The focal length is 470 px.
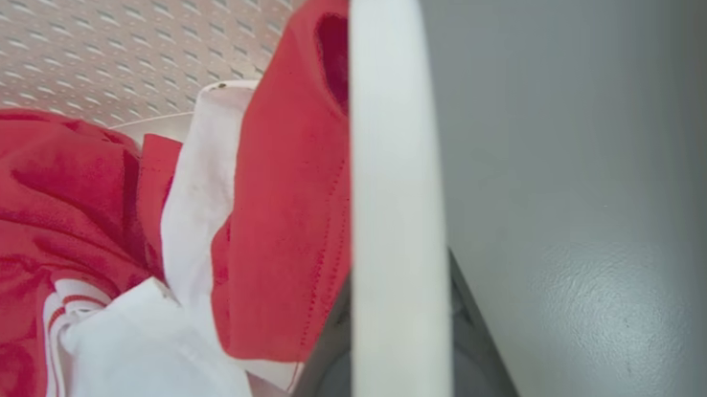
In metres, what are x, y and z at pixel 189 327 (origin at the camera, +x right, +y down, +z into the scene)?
(-0.055, 0.044, 0.160)

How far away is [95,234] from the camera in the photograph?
0.638 ft

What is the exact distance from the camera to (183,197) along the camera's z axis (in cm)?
17.9

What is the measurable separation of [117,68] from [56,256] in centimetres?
7.9

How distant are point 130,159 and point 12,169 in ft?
0.138

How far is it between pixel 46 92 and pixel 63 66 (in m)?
0.021

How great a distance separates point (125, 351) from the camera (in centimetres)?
16.3

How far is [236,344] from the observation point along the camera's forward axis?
143 millimetres

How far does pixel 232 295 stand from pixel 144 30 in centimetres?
10.7

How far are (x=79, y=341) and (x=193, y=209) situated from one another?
5.9 centimetres

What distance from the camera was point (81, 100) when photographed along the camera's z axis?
214mm

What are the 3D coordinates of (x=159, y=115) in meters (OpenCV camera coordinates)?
(-0.088, -0.038, 0.222)

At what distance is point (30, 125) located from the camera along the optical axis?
0.639 ft

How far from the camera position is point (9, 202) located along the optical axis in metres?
0.182

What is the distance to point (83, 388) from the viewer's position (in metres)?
0.166

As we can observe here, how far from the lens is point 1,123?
194 mm

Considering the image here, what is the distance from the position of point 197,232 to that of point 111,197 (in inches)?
2.24

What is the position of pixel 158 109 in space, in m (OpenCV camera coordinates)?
(-0.088, -0.040, 0.220)
